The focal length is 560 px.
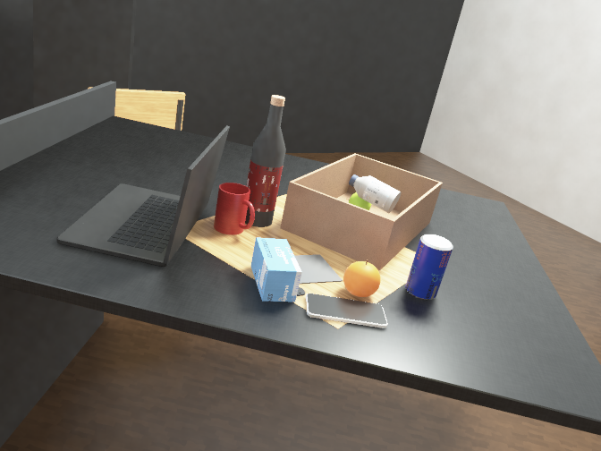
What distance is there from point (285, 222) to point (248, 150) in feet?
1.910

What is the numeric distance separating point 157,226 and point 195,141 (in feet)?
2.234

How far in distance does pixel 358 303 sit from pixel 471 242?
0.542 metres

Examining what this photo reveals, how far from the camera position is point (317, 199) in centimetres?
125.2

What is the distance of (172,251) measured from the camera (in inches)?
42.04

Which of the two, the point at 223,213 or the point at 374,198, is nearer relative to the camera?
the point at 223,213

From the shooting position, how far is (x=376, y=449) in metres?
1.928

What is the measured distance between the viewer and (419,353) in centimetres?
97.3

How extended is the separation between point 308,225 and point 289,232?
2.21 inches

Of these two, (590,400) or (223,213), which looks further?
(223,213)

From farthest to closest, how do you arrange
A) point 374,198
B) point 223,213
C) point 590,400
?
point 374,198
point 223,213
point 590,400

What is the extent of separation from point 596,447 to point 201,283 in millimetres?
1890

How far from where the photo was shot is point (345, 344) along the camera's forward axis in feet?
3.120

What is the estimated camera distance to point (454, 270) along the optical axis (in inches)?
51.22

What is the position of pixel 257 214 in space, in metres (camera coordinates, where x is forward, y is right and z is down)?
(1.291, -0.101, -0.026)

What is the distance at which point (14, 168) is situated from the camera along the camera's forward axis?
1.339 meters

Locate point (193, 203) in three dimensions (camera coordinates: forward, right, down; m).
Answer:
(1.129, -0.219, -0.045)

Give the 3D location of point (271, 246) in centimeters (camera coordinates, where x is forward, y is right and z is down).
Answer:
(107.9, -5.7, 4.1)

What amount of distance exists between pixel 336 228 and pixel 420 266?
21.7cm

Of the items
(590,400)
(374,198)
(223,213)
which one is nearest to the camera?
(590,400)

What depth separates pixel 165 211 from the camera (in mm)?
1258

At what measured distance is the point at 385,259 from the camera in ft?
4.026
